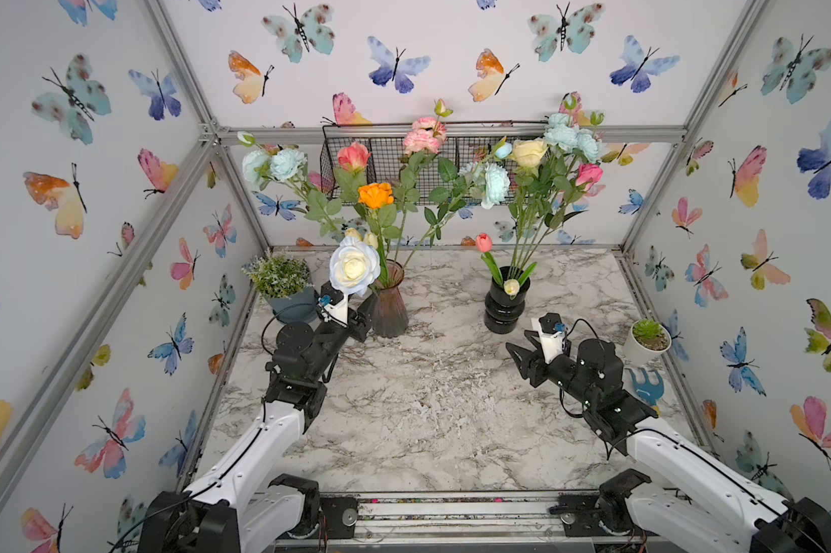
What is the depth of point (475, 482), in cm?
80.0
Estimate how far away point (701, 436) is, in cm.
87.5
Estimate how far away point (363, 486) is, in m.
0.795
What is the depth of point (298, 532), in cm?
68.3
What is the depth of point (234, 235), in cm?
110.6
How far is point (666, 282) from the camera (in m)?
1.082
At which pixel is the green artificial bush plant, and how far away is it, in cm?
(278, 276), 93.5 cm
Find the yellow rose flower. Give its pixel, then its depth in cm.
(527, 153), 78.5 cm
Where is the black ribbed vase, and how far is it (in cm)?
(506, 295), 78.7 cm
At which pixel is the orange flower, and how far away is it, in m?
(376, 195), 0.814 m
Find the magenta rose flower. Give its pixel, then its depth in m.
(589, 174), 0.782 m
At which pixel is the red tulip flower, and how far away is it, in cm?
(484, 243), 82.3 cm
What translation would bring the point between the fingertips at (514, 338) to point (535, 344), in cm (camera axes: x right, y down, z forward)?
4.2, 1.2, -0.5
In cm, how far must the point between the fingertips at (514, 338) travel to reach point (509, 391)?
19.1
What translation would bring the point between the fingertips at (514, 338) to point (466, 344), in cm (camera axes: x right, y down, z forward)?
-8.3, 4.5, 20.1
